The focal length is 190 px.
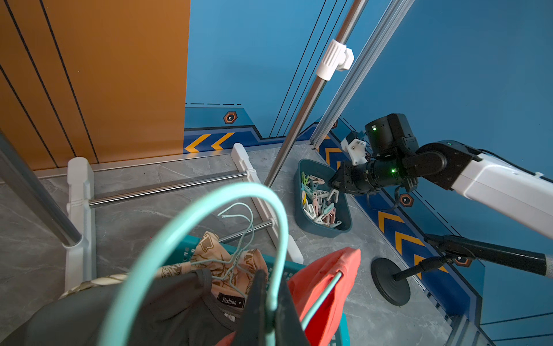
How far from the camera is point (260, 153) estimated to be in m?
0.724

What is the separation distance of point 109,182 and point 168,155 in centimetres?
16.5

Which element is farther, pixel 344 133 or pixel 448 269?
pixel 344 133

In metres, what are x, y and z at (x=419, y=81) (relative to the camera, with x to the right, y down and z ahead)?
(0.448, -0.250, 0.582)

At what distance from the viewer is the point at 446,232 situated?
1.909 feet

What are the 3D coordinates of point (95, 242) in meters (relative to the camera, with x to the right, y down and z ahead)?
(-0.335, 0.129, 0.369)

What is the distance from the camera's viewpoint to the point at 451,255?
431 mm

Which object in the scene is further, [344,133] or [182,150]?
[344,133]

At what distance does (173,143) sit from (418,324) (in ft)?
2.643

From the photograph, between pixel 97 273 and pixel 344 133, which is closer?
pixel 97 273

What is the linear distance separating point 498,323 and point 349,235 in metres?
0.420

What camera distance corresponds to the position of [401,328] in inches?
18.83

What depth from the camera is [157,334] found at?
0.838 ft

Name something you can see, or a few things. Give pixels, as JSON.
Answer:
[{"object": "mint hanger", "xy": [248, 187]}]

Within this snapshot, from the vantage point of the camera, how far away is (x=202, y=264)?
32.7 centimetres

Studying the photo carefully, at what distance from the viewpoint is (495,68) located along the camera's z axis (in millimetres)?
460

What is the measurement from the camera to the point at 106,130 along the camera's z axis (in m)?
0.449

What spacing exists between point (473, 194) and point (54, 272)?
0.681 metres
